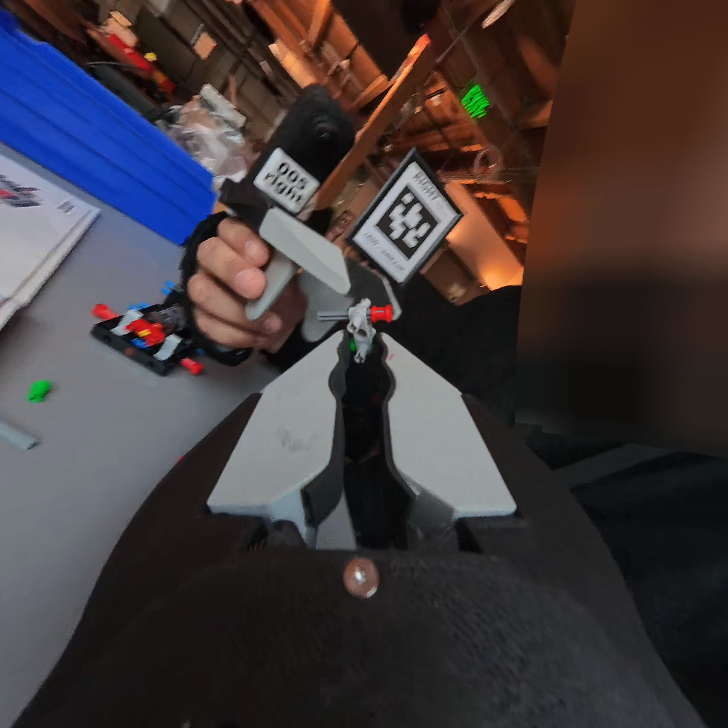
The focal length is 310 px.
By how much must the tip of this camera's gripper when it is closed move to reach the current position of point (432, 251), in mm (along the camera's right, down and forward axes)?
(214, -334, 795)

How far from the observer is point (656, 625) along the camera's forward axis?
201 millimetres

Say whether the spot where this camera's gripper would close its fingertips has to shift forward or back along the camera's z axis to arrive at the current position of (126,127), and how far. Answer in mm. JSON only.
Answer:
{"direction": "forward", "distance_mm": 213}

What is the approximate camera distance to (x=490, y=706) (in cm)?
3.8

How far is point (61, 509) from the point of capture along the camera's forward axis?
135mm

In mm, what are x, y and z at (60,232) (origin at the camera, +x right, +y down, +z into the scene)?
(-282, -122, 283)

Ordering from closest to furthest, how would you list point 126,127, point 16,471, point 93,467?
point 16,471 → point 93,467 → point 126,127

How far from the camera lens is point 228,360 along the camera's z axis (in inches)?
10.09

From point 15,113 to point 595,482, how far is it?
69.8cm

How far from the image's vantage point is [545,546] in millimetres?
58

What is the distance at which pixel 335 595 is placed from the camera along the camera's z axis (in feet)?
0.156

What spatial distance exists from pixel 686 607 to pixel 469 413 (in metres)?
0.256

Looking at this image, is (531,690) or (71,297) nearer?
(531,690)

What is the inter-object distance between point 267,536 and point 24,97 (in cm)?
54.2

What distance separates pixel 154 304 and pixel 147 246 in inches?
6.56

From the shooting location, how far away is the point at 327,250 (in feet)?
0.453

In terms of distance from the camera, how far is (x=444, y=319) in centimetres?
44.8

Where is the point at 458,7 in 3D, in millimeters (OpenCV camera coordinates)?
(936, -3531, 3021)

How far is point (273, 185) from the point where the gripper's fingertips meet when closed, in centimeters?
16.0

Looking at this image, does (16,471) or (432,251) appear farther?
(432,251)

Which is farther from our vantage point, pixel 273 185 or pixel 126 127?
pixel 126 127

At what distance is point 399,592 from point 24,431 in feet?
0.640

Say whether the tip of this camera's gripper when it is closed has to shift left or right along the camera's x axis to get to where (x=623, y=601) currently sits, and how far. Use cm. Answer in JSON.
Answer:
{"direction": "right", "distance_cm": 4.3}

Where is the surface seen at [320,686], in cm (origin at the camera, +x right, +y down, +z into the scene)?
(-0.6, 4.2, 4.0)

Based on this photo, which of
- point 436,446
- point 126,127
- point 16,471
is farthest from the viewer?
point 126,127

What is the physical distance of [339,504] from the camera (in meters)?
0.263

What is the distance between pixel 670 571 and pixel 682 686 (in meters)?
0.062
